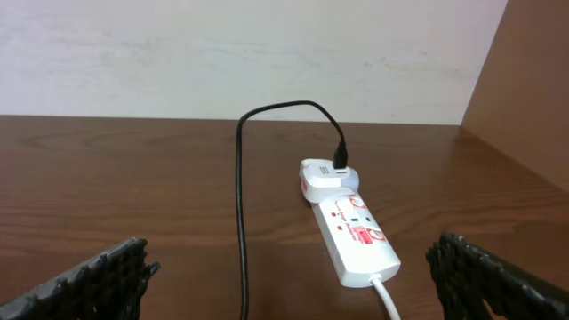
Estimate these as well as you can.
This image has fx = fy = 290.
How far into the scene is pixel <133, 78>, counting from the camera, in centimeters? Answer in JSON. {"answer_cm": 55.1}
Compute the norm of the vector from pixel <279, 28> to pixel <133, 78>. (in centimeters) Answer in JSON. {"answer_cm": 29.5}
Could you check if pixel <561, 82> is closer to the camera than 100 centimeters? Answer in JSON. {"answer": true}
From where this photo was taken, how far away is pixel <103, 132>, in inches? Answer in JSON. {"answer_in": 20.7}
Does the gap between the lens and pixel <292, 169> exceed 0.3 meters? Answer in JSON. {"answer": true}
